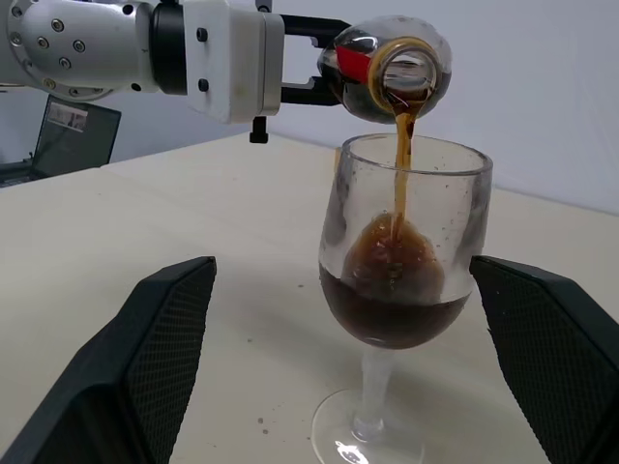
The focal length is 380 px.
d(the spot at (48, 43), the spot at (391, 74)) (centimeters):
17.6
3D distance between the spot at (247, 40) and the spot at (200, 246) (centimeters):
28.3
the spot at (391, 74) vs the spot at (200, 246) closest:
spot at (391, 74)
estimated depth of the spot at (243, 244) (centimeters):
41.9
